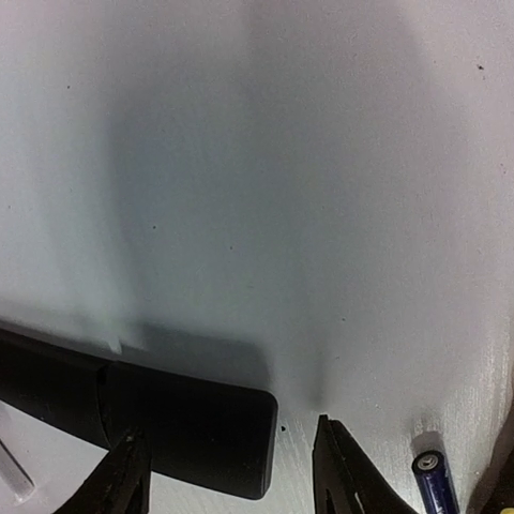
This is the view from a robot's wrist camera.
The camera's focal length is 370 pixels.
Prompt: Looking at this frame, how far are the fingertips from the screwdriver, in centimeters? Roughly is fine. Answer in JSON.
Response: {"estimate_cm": 9}

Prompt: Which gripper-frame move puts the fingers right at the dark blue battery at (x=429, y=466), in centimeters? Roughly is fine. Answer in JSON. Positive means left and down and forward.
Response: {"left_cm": -6, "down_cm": 0, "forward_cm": -1}

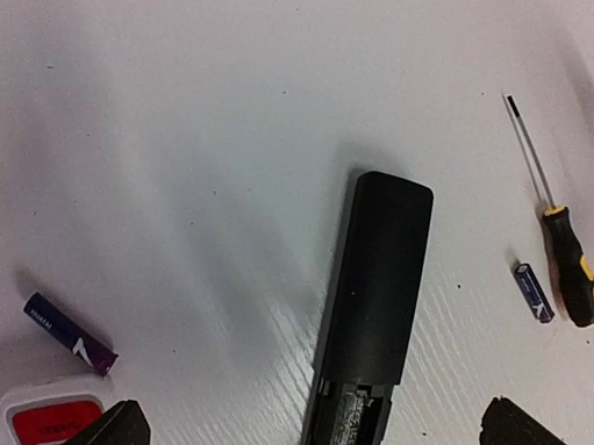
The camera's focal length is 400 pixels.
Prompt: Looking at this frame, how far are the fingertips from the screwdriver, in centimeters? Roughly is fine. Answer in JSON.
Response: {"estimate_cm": 20}

